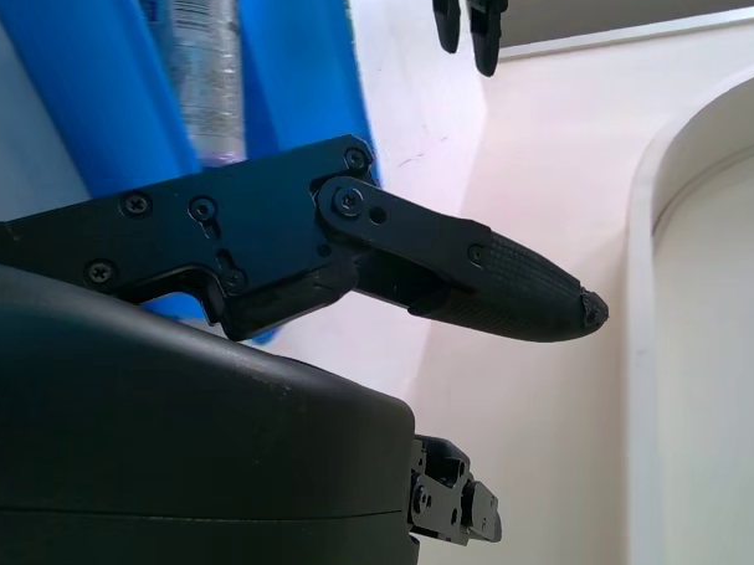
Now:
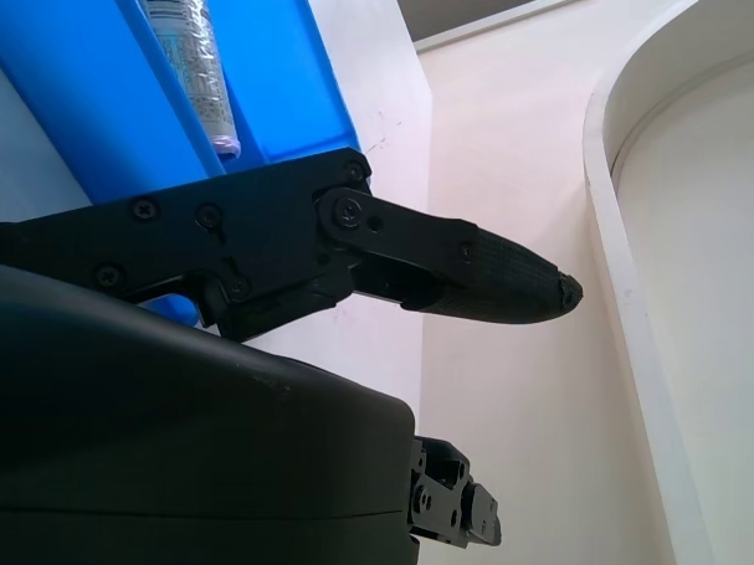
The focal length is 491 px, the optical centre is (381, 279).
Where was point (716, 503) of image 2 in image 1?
out of view
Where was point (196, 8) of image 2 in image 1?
[224, 21]
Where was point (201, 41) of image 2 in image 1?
[223, 55]
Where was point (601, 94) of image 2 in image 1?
[657, 144]
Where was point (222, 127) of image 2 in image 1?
[229, 142]
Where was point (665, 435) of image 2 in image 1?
[647, 518]
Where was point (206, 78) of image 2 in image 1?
[221, 93]
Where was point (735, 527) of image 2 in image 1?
out of view
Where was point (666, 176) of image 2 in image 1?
[713, 238]
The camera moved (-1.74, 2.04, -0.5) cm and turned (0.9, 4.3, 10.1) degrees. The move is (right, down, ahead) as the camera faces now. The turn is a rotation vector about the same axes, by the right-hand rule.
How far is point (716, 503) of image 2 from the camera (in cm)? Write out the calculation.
In image 1: out of view, so can't triangulate
Depth ≈ 36.1 cm
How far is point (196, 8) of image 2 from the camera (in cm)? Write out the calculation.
In image 1: (224, 21)
Lens distortion: small
Without the rotation = (224, 21) rotated by (-0.9, -4.3, -10.1) degrees = (140, 58)
Shift in x = 140 − 196 = -56 px
Pixels from centre = 140 − 381 = -241 px
Depth = (focal length × move right − pixels from centre × move ahead) ÷ shift = (491 × (-1.74) − (-241) × (-0.5)) ÷ (-56) = (-854.34 − 120.5) ÷ (-56) = -974.84 ÷ (-56) = 17.4 cm
